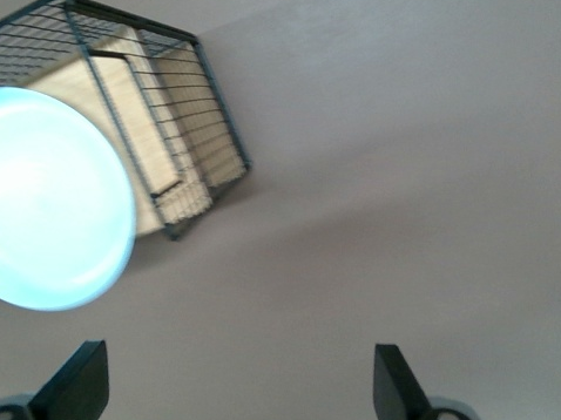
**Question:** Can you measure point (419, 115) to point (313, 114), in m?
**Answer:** approx. 0.111 meters

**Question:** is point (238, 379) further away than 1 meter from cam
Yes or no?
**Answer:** no

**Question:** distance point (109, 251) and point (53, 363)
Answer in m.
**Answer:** approx. 0.363 meters

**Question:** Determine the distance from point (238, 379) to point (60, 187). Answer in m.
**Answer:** approx. 0.358 meters

